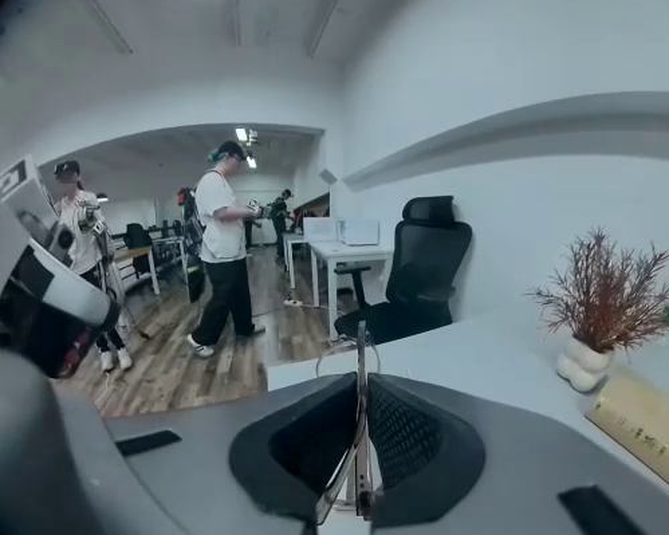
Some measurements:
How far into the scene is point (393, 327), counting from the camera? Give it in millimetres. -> About 1020 millimetres from the camera.
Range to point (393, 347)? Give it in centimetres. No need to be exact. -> Roughly 37 centimetres from the viewpoint.
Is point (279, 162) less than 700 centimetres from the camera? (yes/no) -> yes
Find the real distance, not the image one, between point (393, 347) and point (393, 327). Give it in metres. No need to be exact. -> About 0.69 metres, straight-line.
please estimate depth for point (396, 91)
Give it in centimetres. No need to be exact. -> 121 centimetres or so.
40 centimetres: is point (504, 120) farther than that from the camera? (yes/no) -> yes
